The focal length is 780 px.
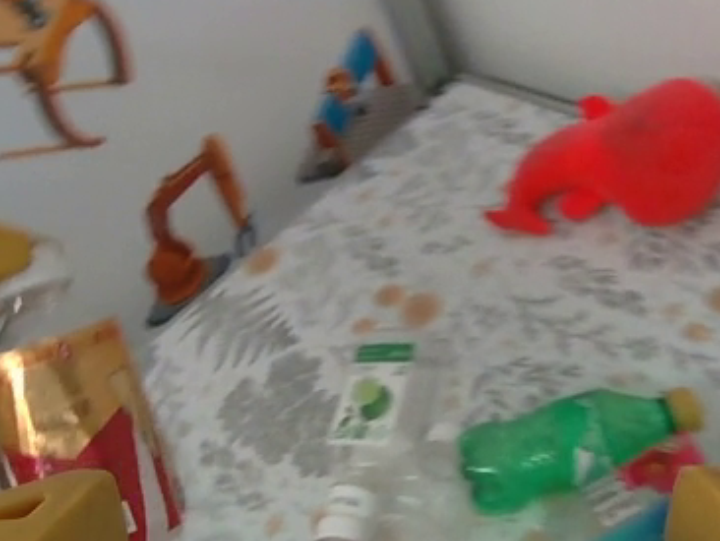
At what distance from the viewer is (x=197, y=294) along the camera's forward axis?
0.933m

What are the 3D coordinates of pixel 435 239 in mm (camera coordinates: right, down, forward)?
(75, -32, 761)

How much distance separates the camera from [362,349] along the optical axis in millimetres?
645

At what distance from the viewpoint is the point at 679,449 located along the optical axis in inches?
18.36

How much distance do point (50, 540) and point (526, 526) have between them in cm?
48.6

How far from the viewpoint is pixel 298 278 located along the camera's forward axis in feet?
2.638

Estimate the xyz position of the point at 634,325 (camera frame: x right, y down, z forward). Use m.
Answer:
(0.216, 0.043, 0.604)

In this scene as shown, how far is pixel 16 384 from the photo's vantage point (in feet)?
1.033

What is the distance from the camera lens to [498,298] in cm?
67.8

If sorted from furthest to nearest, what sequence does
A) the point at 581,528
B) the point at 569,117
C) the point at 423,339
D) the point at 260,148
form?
the point at 260,148 > the point at 569,117 > the point at 423,339 > the point at 581,528

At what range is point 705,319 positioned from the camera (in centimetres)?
58.2

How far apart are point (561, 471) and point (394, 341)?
227mm

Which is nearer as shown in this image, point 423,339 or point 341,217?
point 423,339

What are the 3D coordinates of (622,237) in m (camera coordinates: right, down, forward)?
(0.230, -0.030, 0.668)

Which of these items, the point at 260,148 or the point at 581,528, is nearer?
the point at 581,528

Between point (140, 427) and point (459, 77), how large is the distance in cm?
72.7

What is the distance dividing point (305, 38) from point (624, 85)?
358mm

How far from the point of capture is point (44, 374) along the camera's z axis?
31.6cm

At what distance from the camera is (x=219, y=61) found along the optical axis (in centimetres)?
83.1

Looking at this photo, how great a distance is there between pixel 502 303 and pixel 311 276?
0.215m

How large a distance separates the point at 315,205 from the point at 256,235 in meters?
0.108

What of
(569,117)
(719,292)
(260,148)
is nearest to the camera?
(719,292)

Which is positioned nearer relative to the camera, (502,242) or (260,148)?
(502,242)
